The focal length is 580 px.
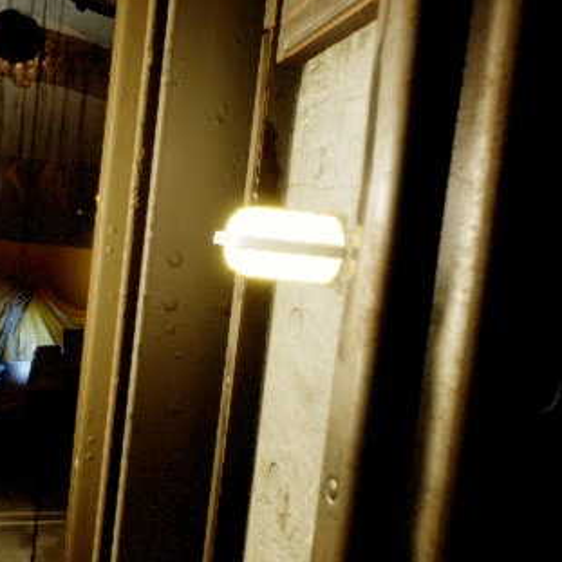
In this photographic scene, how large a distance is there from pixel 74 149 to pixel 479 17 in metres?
9.55

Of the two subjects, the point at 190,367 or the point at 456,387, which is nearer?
the point at 456,387

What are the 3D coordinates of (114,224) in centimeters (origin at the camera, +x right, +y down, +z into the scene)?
(-87, -29, 293)

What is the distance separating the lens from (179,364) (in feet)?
4.31

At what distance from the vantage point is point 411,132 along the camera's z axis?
2.24 feet

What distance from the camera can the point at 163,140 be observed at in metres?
1.24

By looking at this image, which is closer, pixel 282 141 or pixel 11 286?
pixel 282 141

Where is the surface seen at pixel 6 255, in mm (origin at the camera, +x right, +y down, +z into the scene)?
(-4541, -420, 9091)

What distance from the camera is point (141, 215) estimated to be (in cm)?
166

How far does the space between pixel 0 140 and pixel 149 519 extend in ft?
29.8

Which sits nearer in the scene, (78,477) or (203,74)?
(203,74)

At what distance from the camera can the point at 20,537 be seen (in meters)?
4.41

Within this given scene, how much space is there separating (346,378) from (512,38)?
1.40 feet

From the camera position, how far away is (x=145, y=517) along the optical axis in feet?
4.35

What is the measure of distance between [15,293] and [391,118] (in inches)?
337

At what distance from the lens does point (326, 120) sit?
1.01 m

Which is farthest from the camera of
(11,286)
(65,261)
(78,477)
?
(65,261)

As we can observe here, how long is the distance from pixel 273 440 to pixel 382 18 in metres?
0.75

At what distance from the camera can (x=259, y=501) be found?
3.80 feet

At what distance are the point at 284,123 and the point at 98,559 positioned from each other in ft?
4.65

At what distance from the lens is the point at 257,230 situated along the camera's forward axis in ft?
2.76

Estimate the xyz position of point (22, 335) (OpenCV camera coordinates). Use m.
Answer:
(-3.79, 0.79, 8.12)

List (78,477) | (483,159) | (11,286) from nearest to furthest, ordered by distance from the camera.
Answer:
(483,159)
(78,477)
(11,286)
